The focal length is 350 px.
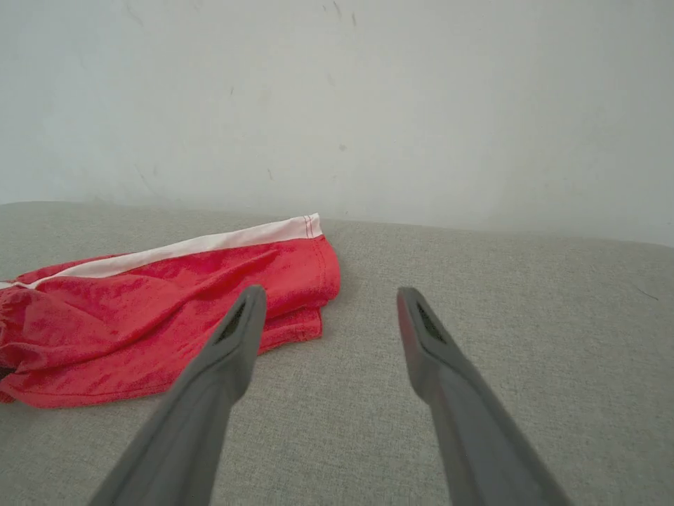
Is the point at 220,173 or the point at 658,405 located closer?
the point at 658,405

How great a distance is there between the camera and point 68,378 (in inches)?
9.77

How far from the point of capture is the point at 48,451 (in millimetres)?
224

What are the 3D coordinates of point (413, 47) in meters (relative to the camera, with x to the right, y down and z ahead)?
(0.088, -0.237, 0.397)

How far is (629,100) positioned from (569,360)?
0.319 meters

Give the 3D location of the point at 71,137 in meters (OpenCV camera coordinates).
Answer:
(-0.490, -0.214, 0.625)

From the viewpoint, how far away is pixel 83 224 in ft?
1.537

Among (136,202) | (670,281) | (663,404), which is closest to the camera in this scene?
(663,404)

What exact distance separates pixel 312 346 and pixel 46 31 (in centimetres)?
62.7

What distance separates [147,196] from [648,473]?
0.764 metres

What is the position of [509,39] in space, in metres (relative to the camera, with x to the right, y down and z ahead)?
(0.186, -0.230, 0.369)

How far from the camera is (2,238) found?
44.9cm

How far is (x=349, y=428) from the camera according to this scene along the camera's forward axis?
8.74 inches

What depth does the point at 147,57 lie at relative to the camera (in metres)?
0.485

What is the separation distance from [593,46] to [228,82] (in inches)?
17.29

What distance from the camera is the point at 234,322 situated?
92mm

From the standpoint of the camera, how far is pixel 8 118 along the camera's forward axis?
0.635 metres

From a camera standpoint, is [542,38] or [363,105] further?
[363,105]

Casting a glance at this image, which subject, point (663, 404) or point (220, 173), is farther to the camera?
point (220, 173)

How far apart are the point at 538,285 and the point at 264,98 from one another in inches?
16.15

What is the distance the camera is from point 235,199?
616 millimetres

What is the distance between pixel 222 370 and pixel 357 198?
19.17 inches

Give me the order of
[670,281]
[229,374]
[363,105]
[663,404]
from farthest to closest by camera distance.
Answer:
[363,105] > [670,281] > [663,404] > [229,374]
